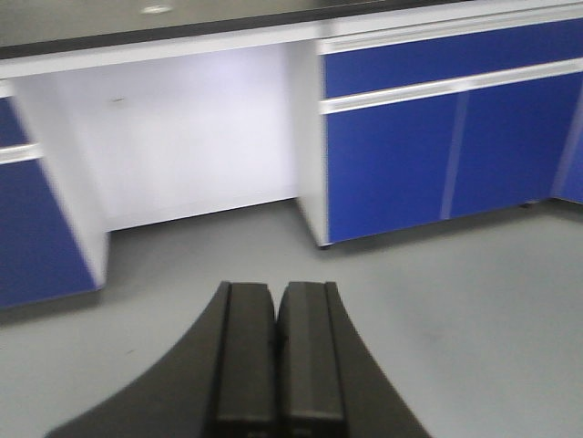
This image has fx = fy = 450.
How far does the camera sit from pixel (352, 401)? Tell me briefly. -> The z-distance from the camera to pixel (352, 401) is 8 centimetres.
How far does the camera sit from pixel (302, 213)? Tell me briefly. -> The z-distance from the camera to pixel (302, 213) is 170 centimetres.
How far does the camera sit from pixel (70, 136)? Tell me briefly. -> The z-distance from the camera to pixel (70, 136) is 125 centimetres.
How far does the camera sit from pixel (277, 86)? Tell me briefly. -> The z-distance from the camera to pixel (277, 86) is 139 centimetres.
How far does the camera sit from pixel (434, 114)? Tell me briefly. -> The z-distance from the camera to pixel (434, 114) is 119 centimetres.
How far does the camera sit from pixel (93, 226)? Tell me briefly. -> The z-distance from the camera to pixel (93, 226) is 131 centimetres.
